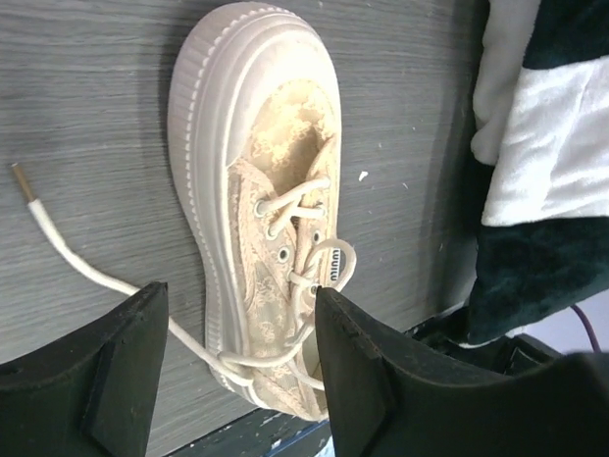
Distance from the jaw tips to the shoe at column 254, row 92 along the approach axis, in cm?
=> 8.5 centimetres.
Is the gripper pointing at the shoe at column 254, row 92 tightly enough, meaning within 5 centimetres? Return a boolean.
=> True
